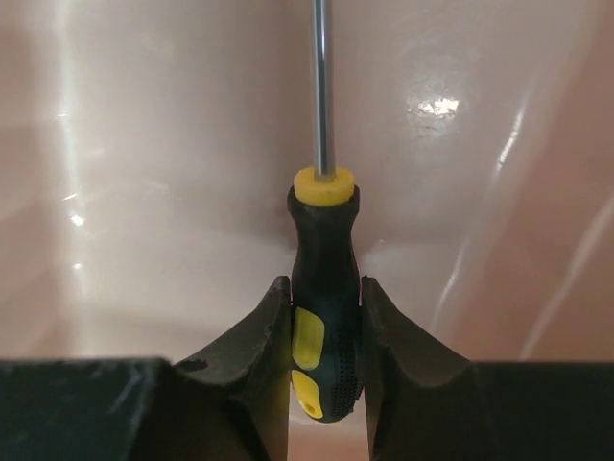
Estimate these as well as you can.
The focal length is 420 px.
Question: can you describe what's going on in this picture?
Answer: a dark two-fingered gripper reaches in from the bottom, with its fingers on either side of a screwdriver's black and yellow handle. the metal shaft points up toward the top of the frame. behind it is a shiny, pale pinkish surface with a few bright reflections.

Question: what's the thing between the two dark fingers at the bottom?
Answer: it's the handle of a screwdriver.

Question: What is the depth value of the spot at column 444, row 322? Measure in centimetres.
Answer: Roughly 18.0 cm from the viewpoint.

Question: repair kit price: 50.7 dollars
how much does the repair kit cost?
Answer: the repair kit costs 50.7 dollars.

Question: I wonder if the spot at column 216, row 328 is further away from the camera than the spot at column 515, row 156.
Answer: yes

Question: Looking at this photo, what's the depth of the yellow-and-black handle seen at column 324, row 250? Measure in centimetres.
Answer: I'd estimate 12.3 cm.

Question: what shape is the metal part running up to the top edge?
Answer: it's a long, thin, straight rod.

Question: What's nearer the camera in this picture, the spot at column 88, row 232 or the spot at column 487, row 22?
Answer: Pretty sure it's the spot at column 487, row 22.

